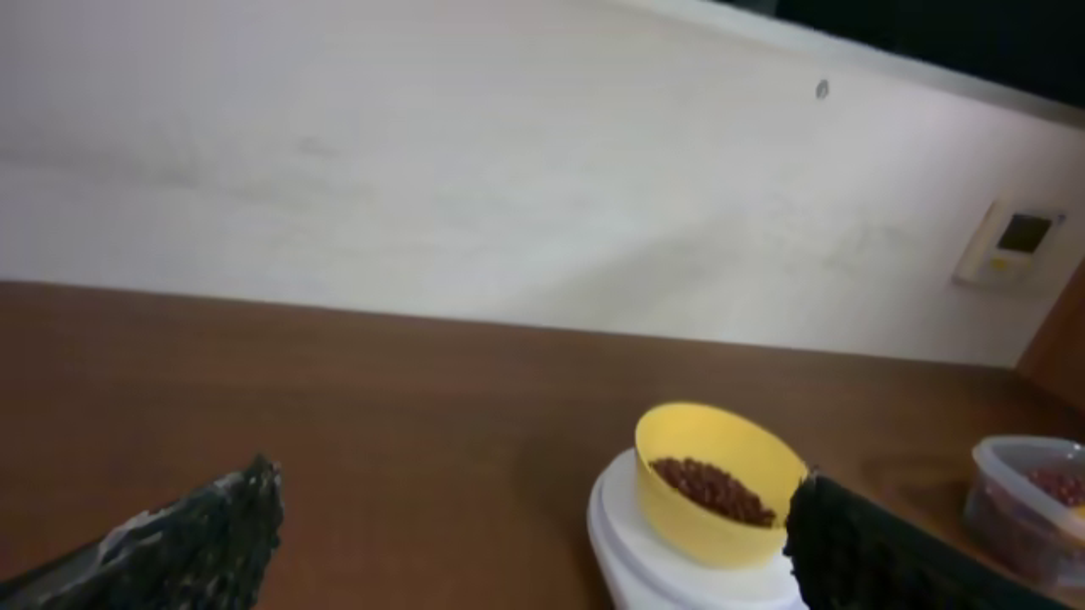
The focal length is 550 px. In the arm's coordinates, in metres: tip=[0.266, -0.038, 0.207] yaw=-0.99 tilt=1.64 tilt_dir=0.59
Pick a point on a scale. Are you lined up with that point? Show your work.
Scale: at (653, 578)
Where the gripper would land if lowered straight down: below the image
Error right in the image ≈ 0.104 m
Error up in the image ≈ 0.166 m
Image right, in the arm's axes = (cos(yaw), sin(yaw)) = (cos(-0.99), sin(-0.99)) = (0.549, -0.836)
Image up, in the arm's axes = (-sin(yaw), cos(yaw)) = (0.836, 0.549)
Move = error right · image right + error up · image up = 0.104 · (0.549, -0.836) + 0.166 · (0.836, 0.549) = (0.196, 0.004) m
Target = tip + move = (0.266, -0.038) + (0.196, 0.004) = (0.462, -0.034) m
Length of the move = √(0.196² + 0.004²) = 0.196 m
Lined up (within 0.02 m)? 0.196 ≥ 0.02, so no
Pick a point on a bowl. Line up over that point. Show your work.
Bowl: at (687, 429)
Where the gripper would land if lowered straight down: below the image
Error right in the image ≈ 0.139 m
Error up in the image ≈ 0.270 m
Image right, in the arm's axes = (cos(yaw), sin(yaw)) = (cos(-0.99), sin(-0.99)) = (0.549, -0.836)
Image up, in the arm's axes = (-sin(yaw), cos(yaw)) = (0.836, 0.549)
Move = error right · image right + error up · image up = 0.139 · (0.549, -0.836) + 0.270 · (0.836, 0.549) = (0.302, 0.032) m
Target = tip + move = (0.266, -0.038) + (0.302, 0.032) = (0.568, -0.006) m
Length of the move = √(0.302² + 0.032²) = 0.304 m
Lined up already (within 0.02 m)? 0.304 ≥ 0.02, so no
